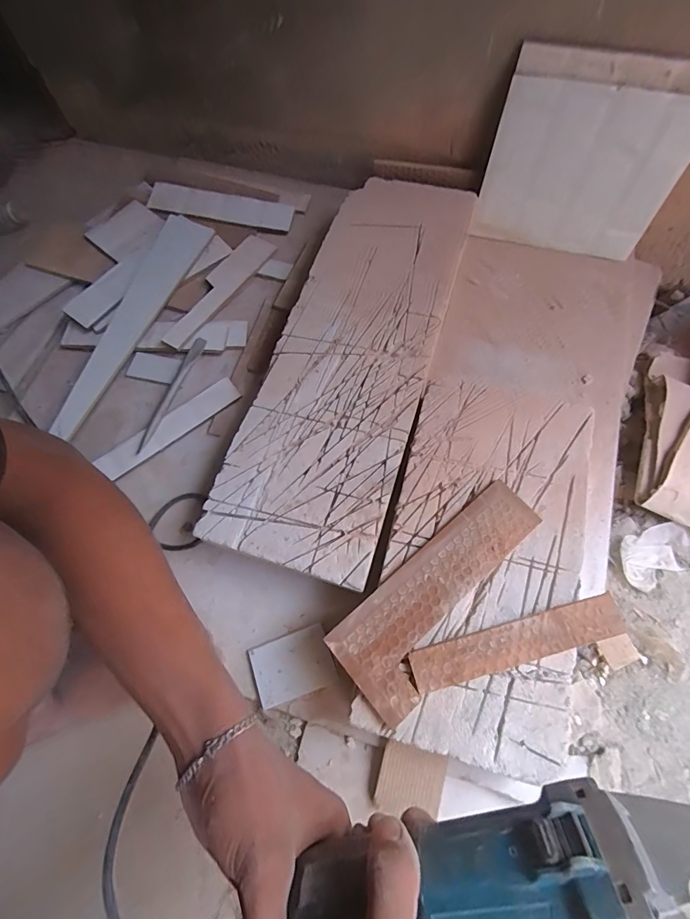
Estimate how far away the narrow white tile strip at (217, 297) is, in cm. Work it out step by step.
Edges: (265, 240), (164, 343)
Real size ≈ 22.0 cm
Size in the image = sqrt((265 - 164)^2 + (343 - 240)^2) = 144 px
Focal length ≈ 400 px
Depth = focal length * real size / size in the image = 400 * 22.0 / 144 = 61.1 cm
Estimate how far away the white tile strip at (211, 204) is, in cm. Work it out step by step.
Edges: (149, 195), (292, 221)
Real size ≈ 24.6 cm
Size in the image = sqrt((292 - 149)^2 + (221 - 195)^2) = 145 px
Depth = focal length * real size / size in the image = 400 * 24.6 / 145 = 67.9 cm
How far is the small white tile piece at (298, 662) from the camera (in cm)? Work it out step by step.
Edges: (254, 681), (331, 653)
Real size ≈ 9.2 cm
Size in the image = sqrt((331 - 254)^2 + (681 - 653)^2) = 82 px
Depth = focal length * real size / size in the image = 400 * 9.2 / 82 = 44.9 cm
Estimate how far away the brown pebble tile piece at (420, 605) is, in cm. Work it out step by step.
Edges: (530, 508), (355, 685)
Real size ≈ 25.0 cm
Size in the image = sqrt((530 - 355)^2 + (685 - 508)^2) = 249 px
Depth = focal length * real size / size in the image = 400 * 25.0 / 249 = 40.2 cm
